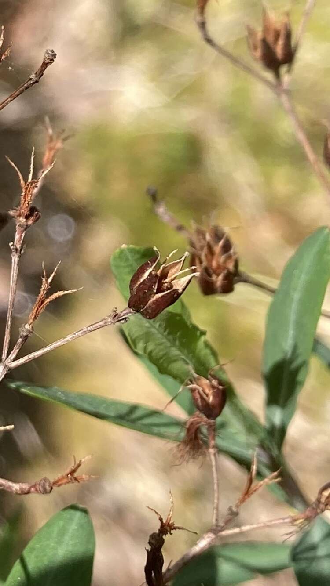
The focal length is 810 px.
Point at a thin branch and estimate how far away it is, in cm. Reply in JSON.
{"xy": [71, 337], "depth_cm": 9.0}
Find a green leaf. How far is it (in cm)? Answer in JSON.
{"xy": [180, 352], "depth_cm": 11.1}
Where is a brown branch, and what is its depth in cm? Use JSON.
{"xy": [229, 54], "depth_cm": 13.4}
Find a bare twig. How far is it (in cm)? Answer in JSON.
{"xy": [214, 472], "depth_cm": 10.1}
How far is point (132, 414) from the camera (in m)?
0.115
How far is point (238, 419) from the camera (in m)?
0.119
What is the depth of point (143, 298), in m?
0.093
